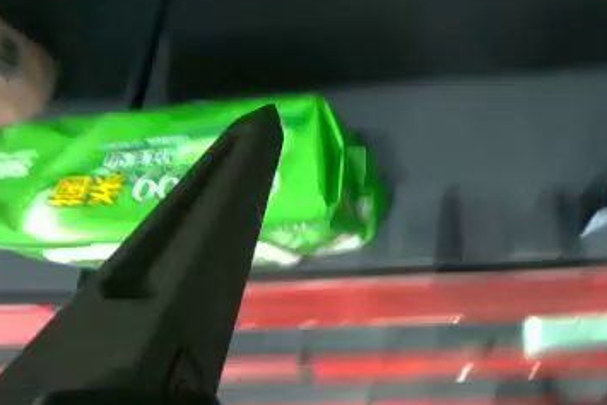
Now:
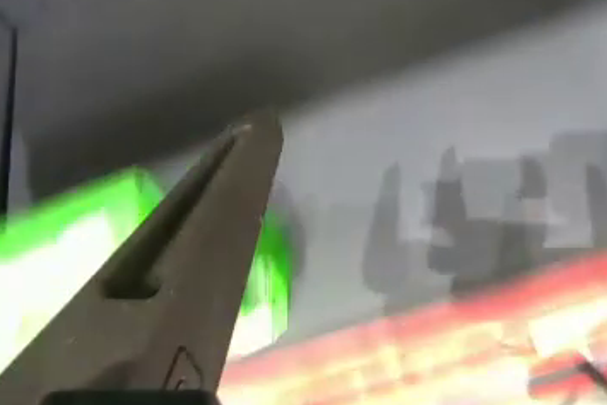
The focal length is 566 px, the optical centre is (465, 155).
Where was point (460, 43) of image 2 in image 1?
[562, 63]
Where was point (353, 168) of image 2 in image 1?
[450, 140]
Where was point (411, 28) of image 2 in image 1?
[523, 39]
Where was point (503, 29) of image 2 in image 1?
[601, 61]
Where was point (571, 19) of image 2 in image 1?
out of view
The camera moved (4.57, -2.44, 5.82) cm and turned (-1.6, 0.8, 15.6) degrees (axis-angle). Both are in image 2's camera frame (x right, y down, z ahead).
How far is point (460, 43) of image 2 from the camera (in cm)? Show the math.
In image 1: (562, 63)
Lens distortion: small
Without the rotation = (562, 63) rotated by (1.6, -0.8, -15.6) degrees = (524, 25)
Disparity in x = 524 − 460 = 64 px
Pixels from centre = 524 − 465 = 59 px
Depth = (focal length × move right − pixels from centre × move ahead) ÷ disparity = (566 × 4.57 − 59 × 5.82) ÷ 64 = (2586.62 − 343.38) ÷ 64 = 2243.24 ÷ 64 = 35.1 cm
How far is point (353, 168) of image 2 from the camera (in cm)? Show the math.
In image 1: (450, 140)
Lens distortion: small
Without the rotation = (450, 140) rotated by (1.6, -0.8, -15.6) degrees = (437, 130)
Disparity in x = 437 − 353 = 84 px
Pixels from centre = 437 − 465 = -28 px
Depth = (focal length × move right − pixels from centre × move ahead) ÷ disparity = (566 × 4.57 − (-28) × 5.82) ÷ 84 = (2586.62 − (-162.96)) ÷ 84 = 2749.58 ÷ 84 = 32.7 cm
